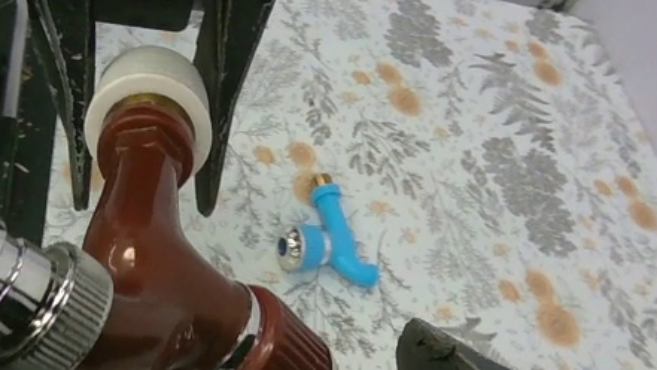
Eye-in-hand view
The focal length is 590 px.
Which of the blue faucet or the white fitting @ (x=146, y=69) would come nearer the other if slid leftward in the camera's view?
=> the blue faucet
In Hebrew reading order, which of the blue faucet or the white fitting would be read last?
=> the white fitting
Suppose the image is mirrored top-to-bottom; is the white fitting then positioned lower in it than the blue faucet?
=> yes
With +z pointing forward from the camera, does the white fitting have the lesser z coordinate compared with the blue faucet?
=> yes
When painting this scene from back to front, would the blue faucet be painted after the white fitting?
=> no
